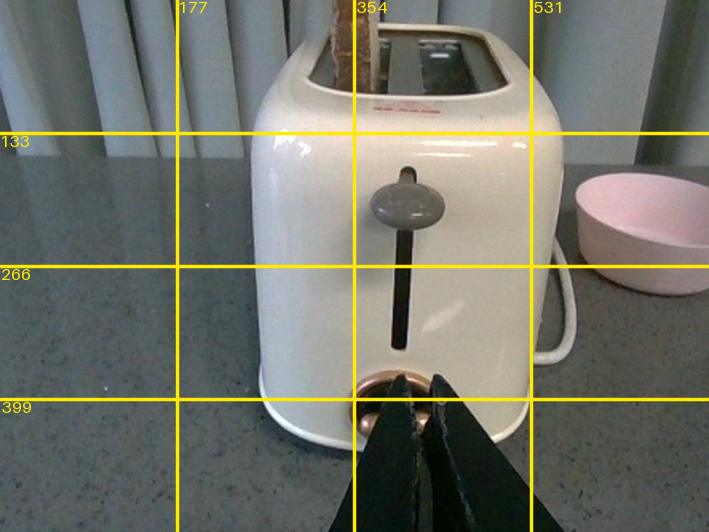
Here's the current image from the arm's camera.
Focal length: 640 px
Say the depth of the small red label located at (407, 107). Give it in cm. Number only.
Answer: 23.1
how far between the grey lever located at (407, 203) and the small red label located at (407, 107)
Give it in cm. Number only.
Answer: 5.0
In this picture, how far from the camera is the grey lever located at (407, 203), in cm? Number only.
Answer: 20.0
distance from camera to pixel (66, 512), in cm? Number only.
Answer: 27.2
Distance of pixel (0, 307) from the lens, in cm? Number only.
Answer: 40.7
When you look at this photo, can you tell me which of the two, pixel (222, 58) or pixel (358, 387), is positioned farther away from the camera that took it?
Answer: pixel (222, 58)
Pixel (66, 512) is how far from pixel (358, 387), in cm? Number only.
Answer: 13.7
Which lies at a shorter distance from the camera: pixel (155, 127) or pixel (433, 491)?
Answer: pixel (433, 491)
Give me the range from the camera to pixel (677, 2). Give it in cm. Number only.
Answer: 58.2
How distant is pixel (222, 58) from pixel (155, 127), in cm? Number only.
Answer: 10.6
